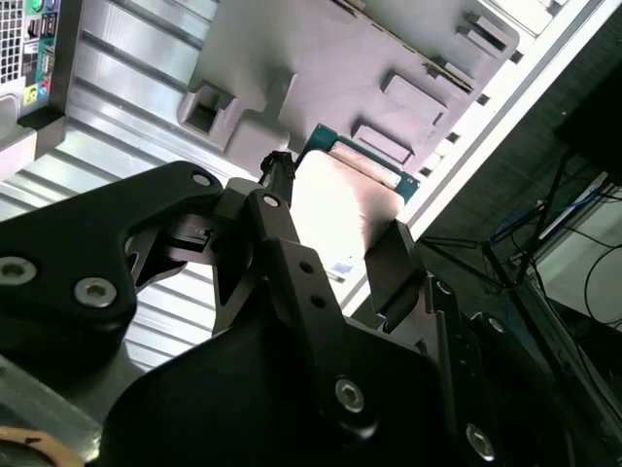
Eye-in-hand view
farther from camera: point (552, 311) than the cpu at (342, 199)? True or false?
True
How much distance lies between point (240, 228) and the cpu at (342, 199), point to point, in mm? Leave out the unit.
51
what depth is point (308, 296) at
(in mm) Leave out the unit.
80
Find the distance between point (196, 90) and the camera. (in mm) Leave out the unit.
302
Say the depth of point (449, 114). (in mm) Leave out the unit.
331
Can you tell if point (597, 49) is more than 2000 millimeters away from the camera? True or false?
False
